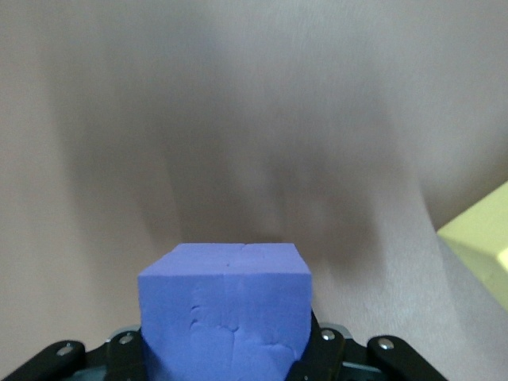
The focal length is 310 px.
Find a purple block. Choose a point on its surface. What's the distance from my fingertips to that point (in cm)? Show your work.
Where the fingertips would meet: pixel (235, 303), depth ≈ 16.4 cm
Purple block: pixel (225, 305), depth ≈ 10.0 cm
Ahead = object depth - fingertip depth = 10.0 - 16.4 = -6.4 cm
Right of the fingertips ≈ 0.1 cm
Down from the fingertips ≈ -2.2 cm
Distance = √(ahead² + right² + down²) = √((-6.4)² + 0.1² + (-2.2)²) = 6.8 cm
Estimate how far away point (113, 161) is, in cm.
21.5
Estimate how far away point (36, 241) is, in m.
0.233
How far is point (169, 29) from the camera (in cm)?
20.5
